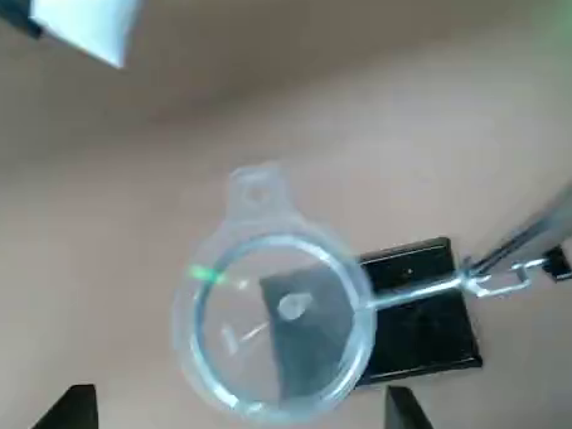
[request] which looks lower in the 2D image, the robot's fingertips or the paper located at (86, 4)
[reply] the robot's fingertips
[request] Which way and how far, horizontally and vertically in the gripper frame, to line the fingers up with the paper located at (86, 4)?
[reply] left 12.3 cm, up 18.5 cm
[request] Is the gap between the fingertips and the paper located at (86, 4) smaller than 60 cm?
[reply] yes
